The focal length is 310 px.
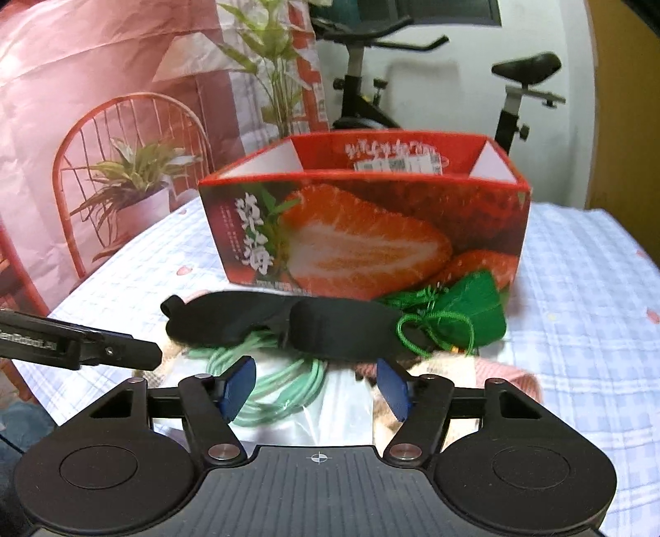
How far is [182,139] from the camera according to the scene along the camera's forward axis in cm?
63.5

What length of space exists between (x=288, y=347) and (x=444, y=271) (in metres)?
0.142

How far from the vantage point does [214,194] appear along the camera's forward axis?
0.287 metres

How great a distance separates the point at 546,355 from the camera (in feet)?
0.660

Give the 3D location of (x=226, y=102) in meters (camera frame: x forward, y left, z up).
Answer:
(0.690, 0.241, 0.496)

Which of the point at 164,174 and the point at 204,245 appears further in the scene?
the point at 164,174

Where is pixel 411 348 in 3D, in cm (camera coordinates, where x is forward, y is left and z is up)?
(18.6, -6.0, -3.8)

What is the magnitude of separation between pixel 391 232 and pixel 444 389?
18.0cm

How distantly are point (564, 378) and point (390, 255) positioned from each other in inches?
7.29

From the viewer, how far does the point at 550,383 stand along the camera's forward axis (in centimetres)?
17.9

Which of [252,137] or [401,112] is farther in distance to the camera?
[401,112]

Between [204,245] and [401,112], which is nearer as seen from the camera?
[204,245]

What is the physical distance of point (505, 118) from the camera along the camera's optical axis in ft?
2.366

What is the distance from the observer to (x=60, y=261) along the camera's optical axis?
19.05 inches

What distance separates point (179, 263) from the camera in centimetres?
42.8

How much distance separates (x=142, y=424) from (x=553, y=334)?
0.300m

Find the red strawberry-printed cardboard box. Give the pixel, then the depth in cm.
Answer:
(363, 231), 25.2 cm

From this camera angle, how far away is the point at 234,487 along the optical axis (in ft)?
0.153
